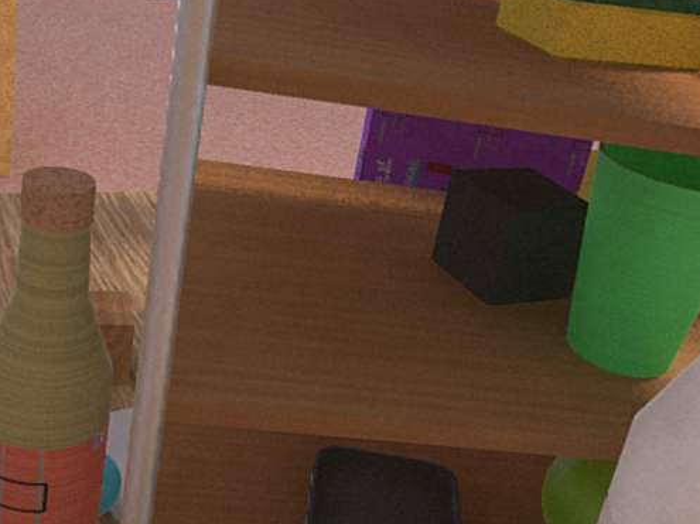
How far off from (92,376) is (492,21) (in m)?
0.267

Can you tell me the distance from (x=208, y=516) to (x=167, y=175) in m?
0.277

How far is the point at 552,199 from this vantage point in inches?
22.56

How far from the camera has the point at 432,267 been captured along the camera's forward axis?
0.607 m

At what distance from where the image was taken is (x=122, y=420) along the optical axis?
2.248 ft

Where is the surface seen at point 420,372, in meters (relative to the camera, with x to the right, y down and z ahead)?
(0.033, 0.052, 0.493)

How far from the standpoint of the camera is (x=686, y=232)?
1.590ft

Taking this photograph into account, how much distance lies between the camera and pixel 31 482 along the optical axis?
1.519ft

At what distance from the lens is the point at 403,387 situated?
477mm

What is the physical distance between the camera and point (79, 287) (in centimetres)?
44.8

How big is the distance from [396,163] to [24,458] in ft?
1.222

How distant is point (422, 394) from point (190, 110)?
17.7 centimetres

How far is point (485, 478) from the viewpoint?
681mm

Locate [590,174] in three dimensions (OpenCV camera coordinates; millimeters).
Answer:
(222, -81, 961)
